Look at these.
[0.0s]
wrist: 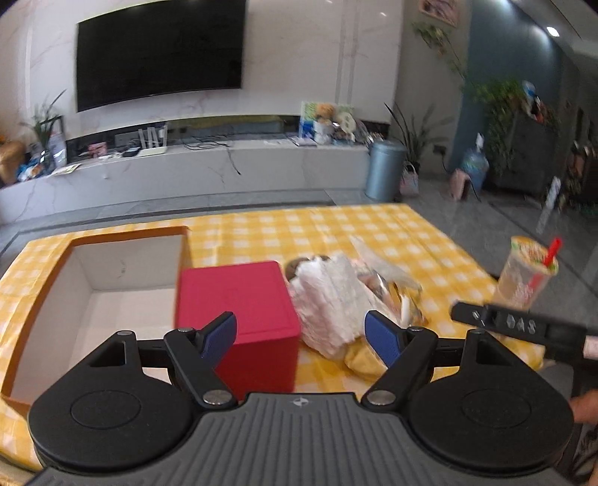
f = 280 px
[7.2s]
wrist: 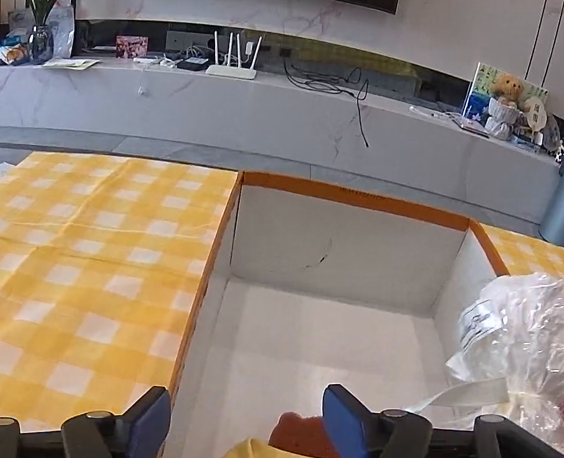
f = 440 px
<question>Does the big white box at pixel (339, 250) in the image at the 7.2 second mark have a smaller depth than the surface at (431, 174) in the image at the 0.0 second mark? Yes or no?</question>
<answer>Yes</answer>
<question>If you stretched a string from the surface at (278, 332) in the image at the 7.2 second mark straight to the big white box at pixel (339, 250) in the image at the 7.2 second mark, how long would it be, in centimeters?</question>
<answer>9.0 cm</answer>
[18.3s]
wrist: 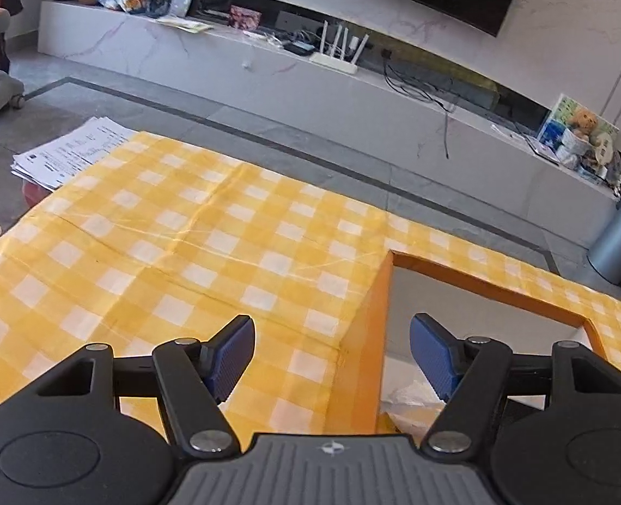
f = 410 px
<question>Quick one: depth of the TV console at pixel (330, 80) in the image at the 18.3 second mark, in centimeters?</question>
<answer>151.5 cm</answer>
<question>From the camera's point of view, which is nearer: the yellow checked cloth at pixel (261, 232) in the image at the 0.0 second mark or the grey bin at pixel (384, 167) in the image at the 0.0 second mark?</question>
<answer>The yellow checked cloth</answer>
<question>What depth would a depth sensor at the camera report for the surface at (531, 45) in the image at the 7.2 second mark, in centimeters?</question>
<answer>163.2 cm</answer>
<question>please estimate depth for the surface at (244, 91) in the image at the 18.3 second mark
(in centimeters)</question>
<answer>161.7 cm</answer>
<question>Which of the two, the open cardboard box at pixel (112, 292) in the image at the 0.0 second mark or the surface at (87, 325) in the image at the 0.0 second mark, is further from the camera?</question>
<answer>The open cardboard box at pixel (112, 292) in the image at the 0.0 second mark</answer>
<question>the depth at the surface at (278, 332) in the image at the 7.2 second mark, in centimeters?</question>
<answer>35.9 cm</answer>
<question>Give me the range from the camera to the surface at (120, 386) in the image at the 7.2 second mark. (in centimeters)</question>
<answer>28.5 cm</answer>
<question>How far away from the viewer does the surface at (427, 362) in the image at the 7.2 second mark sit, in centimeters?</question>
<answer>35.4 cm</answer>
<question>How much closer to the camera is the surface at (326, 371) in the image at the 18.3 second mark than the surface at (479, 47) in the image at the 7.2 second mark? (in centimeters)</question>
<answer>133.9 cm</answer>
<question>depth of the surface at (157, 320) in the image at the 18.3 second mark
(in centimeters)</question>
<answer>32.7 cm</answer>
